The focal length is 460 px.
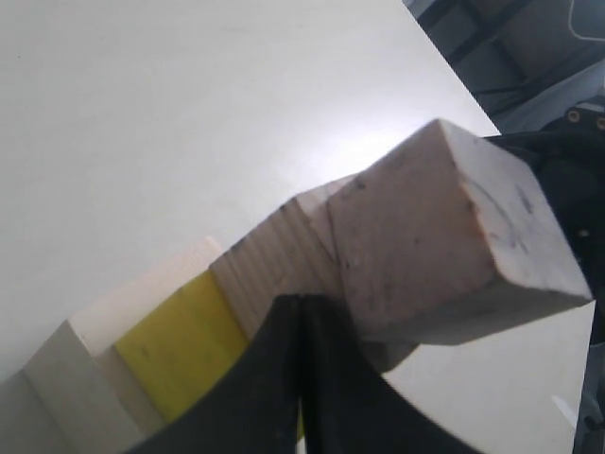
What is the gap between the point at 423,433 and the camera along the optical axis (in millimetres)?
63

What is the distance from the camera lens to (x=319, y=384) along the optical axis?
79 mm

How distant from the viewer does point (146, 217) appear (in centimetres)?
30.7

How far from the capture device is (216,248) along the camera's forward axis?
230 mm

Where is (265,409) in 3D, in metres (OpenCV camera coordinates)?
(-0.005, 0.030, 0.069)

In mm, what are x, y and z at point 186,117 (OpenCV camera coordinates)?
(-91, -70, 372)

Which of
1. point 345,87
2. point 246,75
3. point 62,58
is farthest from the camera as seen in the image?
point 345,87

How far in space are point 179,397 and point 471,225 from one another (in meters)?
0.125

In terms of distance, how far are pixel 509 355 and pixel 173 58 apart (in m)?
0.442

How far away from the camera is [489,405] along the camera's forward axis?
43.3 centimetres

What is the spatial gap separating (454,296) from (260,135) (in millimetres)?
343

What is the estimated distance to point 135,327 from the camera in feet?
0.542

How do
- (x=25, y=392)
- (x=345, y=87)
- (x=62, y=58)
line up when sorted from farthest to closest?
1. (x=345, y=87)
2. (x=62, y=58)
3. (x=25, y=392)

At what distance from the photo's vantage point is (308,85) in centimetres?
50.7

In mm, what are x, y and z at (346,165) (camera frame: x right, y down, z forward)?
(47, -42, 478)

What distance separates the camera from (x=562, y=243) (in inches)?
4.37

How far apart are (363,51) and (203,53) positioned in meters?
0.281

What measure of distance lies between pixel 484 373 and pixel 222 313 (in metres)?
0.392

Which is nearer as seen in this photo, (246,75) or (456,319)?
(456,319)

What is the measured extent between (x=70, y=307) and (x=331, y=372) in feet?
0.708

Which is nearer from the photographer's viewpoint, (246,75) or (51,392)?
(51,392)

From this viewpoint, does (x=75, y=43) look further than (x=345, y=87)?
No

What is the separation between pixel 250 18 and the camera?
1.637 feet
